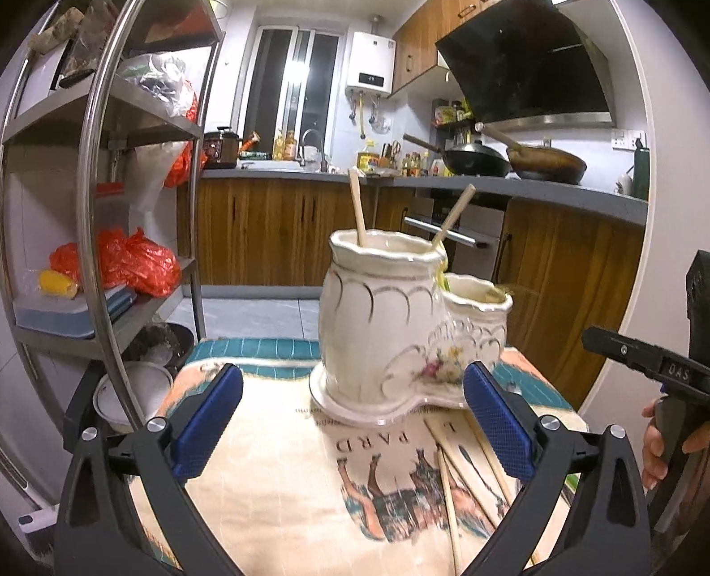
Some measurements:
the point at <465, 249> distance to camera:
811 mm.
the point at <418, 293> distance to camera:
176 mm.
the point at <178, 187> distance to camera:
1285 mm.
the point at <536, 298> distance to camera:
536 mm.
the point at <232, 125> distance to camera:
1649 mm.
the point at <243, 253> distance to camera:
1528 mm.
